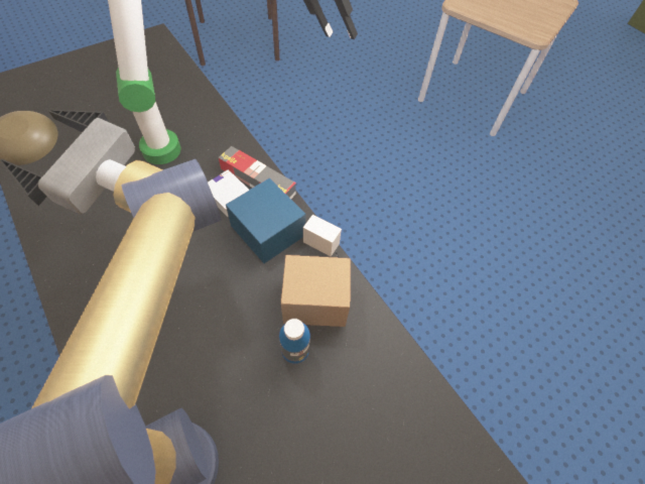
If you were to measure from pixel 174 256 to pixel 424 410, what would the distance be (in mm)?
482

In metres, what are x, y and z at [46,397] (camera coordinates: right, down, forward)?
(-0.216, 0.122, 0.323)

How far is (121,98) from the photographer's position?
0.794 m

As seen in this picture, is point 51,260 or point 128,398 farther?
point 51,260

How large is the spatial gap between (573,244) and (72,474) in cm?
176.7

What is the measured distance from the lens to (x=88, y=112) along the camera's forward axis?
0.637 meters

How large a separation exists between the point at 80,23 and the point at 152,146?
74.59 inches

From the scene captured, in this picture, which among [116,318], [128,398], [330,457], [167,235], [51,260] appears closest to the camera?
[128,398]

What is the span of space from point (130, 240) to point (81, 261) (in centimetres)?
42.9

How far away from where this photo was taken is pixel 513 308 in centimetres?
146.0

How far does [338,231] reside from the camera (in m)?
0.809

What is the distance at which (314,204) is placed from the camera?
1.668 metres

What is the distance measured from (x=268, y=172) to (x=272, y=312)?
12.24 inches

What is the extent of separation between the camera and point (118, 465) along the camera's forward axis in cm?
28.4

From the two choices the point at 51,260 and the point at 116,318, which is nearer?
the point at 116,318

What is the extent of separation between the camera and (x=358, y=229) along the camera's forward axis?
5.287 ft

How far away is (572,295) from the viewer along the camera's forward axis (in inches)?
58.82

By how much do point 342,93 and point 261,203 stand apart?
1.402m

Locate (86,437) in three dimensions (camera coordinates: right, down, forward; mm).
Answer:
(-163, 134, 285)

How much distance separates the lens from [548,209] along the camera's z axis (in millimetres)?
1699

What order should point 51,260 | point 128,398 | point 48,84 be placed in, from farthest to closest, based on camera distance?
point 48,84 > point 51,260 > point 128,398

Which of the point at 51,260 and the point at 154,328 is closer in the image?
the point at 154,328

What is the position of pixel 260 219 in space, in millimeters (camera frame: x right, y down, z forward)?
(-119, -43, 791)
